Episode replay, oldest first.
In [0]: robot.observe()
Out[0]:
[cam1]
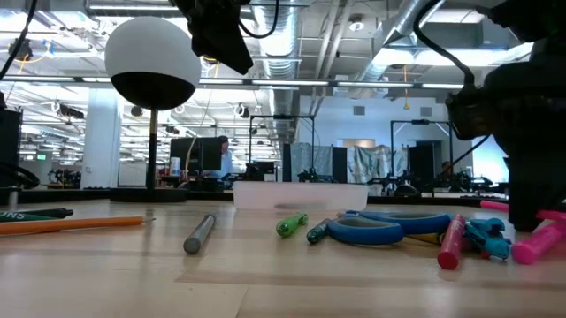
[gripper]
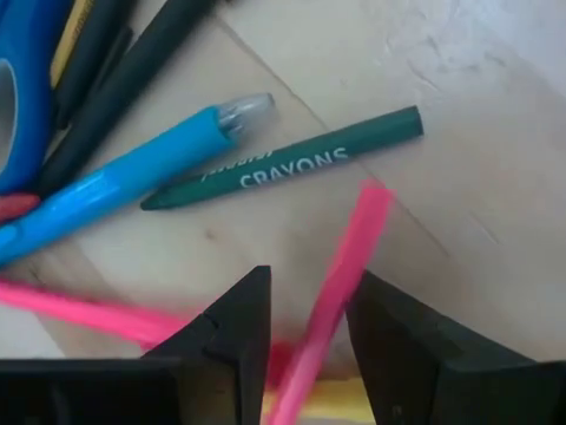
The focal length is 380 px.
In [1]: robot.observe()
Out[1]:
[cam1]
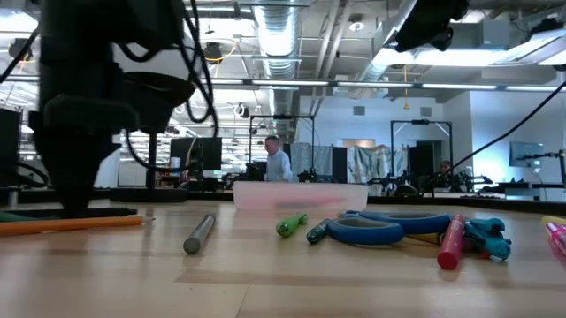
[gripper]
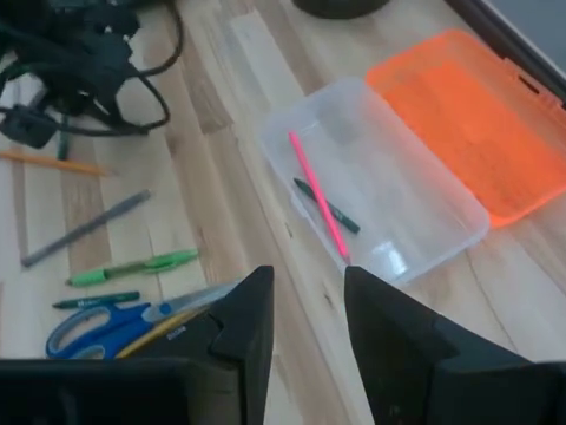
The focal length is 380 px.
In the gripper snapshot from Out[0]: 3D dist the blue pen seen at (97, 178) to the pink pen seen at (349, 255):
3.2 in.
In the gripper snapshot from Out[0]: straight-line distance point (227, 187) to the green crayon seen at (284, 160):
0.8 in.
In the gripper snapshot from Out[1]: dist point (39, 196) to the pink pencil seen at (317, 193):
12.7 in.
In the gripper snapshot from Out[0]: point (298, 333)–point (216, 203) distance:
1.9 in.
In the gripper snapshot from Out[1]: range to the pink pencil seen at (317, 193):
15.3 in.
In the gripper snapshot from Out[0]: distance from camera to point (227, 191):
4.5 in.
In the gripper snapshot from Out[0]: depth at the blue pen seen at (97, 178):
4.7 in.
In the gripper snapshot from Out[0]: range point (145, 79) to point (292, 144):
2.1 in.
